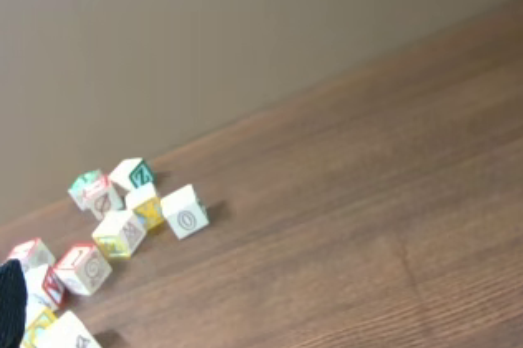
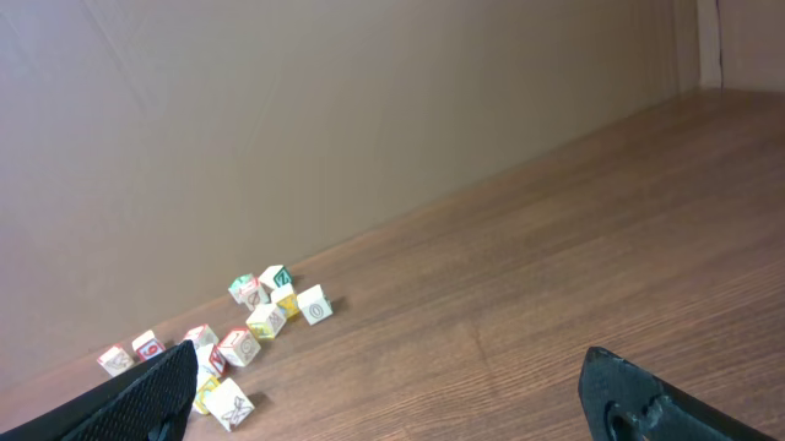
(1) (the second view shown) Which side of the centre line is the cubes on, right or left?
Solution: left
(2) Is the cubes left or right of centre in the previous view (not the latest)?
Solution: left
